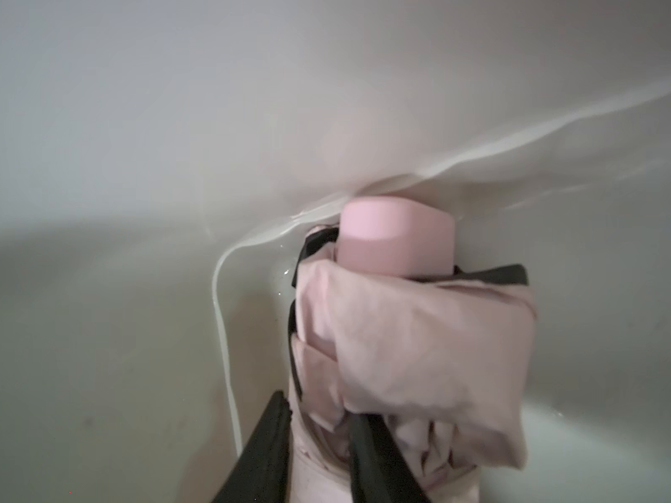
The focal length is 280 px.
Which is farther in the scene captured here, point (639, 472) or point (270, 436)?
point (639, 472)

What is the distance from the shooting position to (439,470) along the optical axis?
3.33 inches

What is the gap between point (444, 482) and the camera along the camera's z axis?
8.6 centimetres

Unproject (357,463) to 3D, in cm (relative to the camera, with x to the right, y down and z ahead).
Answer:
(0.6, 5.2, 7.5)

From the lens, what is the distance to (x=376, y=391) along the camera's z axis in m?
0.079

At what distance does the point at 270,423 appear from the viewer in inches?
3.05

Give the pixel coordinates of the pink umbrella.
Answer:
[422,340]

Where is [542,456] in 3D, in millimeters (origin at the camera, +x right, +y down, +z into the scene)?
(82, 76, 118)

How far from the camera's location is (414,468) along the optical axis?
8.3 cm

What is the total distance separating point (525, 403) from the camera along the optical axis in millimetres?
120

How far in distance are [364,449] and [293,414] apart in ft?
0.082

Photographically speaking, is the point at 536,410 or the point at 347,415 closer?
the point at 347,415

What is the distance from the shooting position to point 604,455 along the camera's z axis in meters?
0.111

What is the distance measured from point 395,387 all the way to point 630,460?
0.332 feet

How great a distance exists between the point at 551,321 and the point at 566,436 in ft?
0.136

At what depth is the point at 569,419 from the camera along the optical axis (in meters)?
0.115
